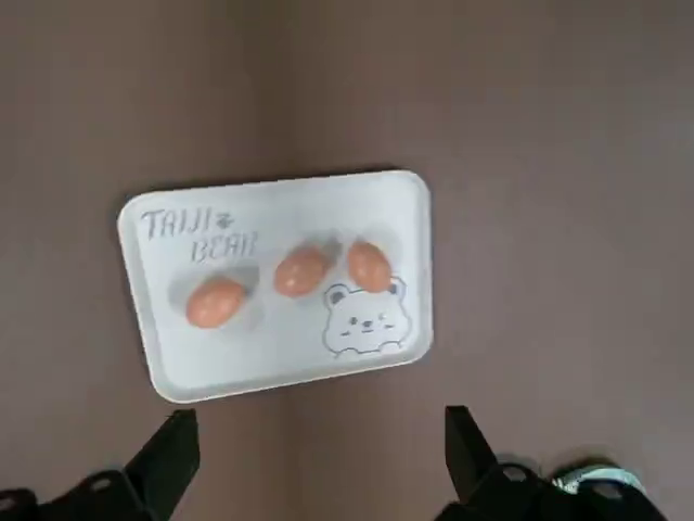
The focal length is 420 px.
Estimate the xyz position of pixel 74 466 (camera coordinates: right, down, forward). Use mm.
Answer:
(-293, 218, 445)

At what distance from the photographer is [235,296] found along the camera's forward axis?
1.388 ft

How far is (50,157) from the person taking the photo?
37.3 centimetres

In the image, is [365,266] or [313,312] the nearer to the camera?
[365,266]

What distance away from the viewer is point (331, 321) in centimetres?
46.7

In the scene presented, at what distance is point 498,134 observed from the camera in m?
0.455

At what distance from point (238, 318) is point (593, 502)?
0.395m

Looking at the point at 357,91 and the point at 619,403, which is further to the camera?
the point at 619,403

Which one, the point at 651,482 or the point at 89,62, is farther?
the point at 651,482

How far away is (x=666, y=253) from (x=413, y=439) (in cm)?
40.6

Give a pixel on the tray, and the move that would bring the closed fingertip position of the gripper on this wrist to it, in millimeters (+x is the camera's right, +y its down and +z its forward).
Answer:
(164,359), offset (-184, 47, 282)

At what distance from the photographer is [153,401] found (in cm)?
44.7

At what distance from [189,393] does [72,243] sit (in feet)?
0.628

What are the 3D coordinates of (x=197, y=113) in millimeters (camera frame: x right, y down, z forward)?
(-140, -139, 390)

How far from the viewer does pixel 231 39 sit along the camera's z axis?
0.381 metres

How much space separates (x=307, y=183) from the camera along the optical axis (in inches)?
16.73

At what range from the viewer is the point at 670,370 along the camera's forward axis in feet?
1.946

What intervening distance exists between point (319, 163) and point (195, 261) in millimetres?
158
